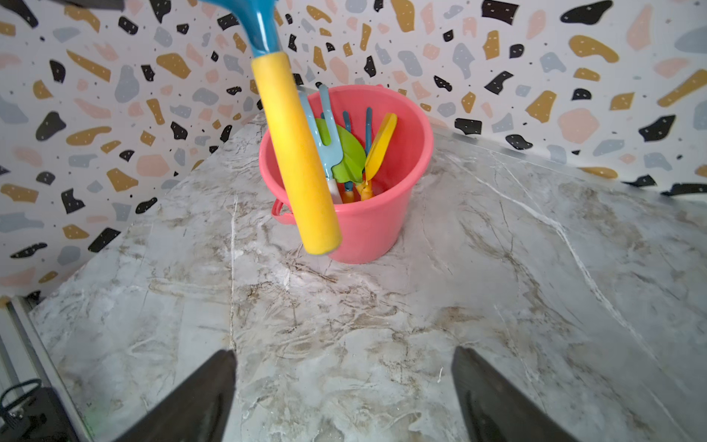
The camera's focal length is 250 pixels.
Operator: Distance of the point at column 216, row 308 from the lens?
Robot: approximately 40 centimeters
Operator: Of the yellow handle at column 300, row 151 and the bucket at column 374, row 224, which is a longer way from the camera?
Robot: the bucket
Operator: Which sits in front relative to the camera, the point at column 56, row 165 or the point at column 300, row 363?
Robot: the point at column 300, row 363
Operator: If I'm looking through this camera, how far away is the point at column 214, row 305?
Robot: approximately 40 centimeters
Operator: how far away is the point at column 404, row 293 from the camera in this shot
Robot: approximately 38 centimeters
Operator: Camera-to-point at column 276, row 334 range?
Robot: approximately 37 centimeters
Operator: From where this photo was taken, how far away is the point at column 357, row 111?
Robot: approximately 38 centimeters
